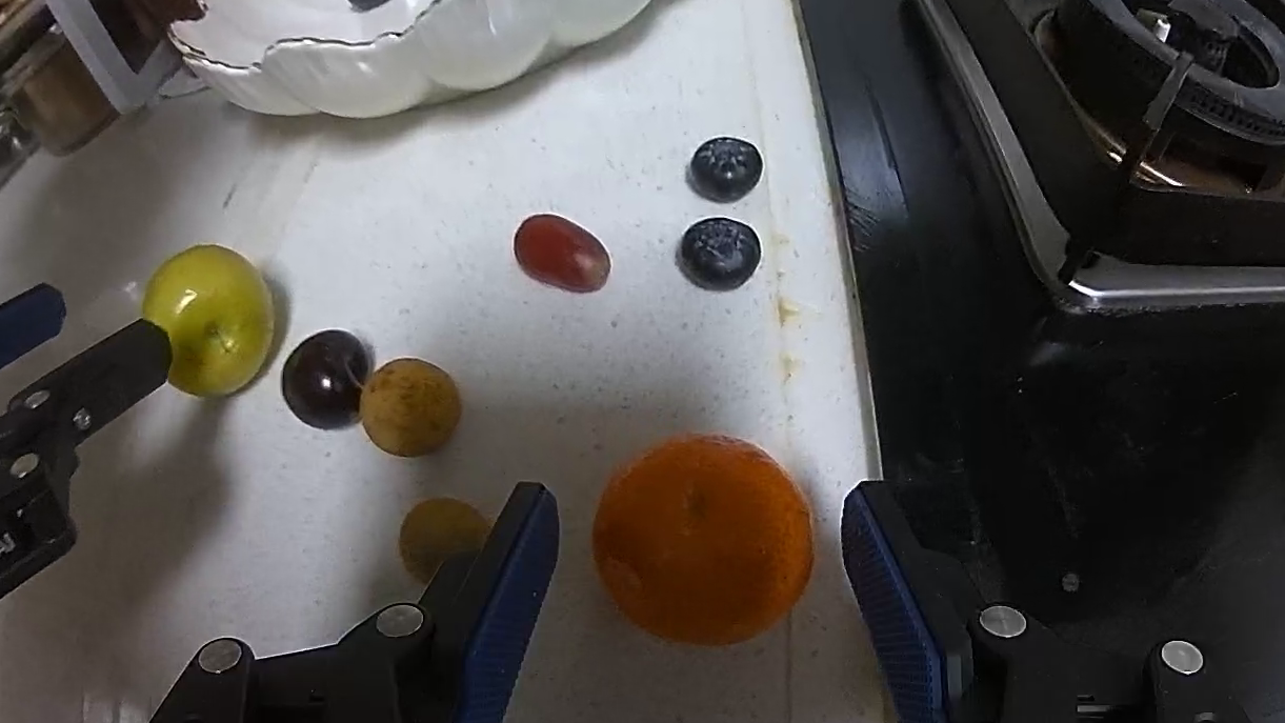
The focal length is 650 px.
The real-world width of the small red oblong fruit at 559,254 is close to 0.7 in.
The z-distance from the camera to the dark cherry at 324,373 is 6.1 in.
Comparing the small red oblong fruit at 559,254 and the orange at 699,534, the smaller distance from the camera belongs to the orange.
